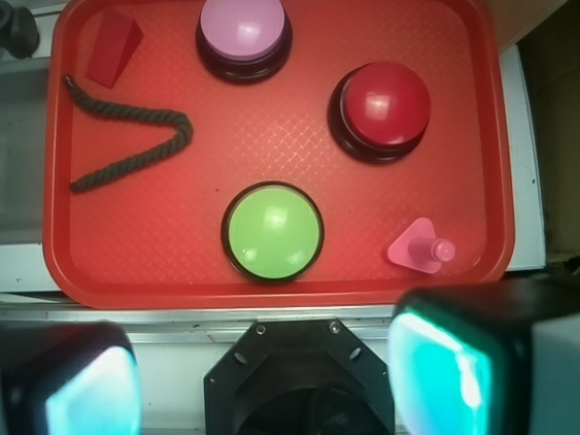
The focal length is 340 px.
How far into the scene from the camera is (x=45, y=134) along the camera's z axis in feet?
0.89

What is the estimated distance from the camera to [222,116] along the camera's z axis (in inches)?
11.67

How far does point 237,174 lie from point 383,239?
13.9 centimetres

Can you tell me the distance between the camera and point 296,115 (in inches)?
11.88

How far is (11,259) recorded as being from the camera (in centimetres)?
27.5

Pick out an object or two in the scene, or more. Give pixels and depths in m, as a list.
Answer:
- tray [450,29]: 0.319 m
- pink button [243,25]: 0.269 m

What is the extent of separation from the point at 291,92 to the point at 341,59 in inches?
2.22

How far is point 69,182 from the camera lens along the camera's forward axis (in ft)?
0.92

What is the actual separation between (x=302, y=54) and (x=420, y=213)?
17.8 cm

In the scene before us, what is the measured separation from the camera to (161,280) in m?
0.28

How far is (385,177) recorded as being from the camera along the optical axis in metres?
0.30

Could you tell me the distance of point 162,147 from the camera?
28.6 cm

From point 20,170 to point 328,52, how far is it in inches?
11.82

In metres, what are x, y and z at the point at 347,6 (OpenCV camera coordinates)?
(0.055, -0.197, 0.314)

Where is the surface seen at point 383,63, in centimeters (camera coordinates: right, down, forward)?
(7.6, -12.4, 27.3)
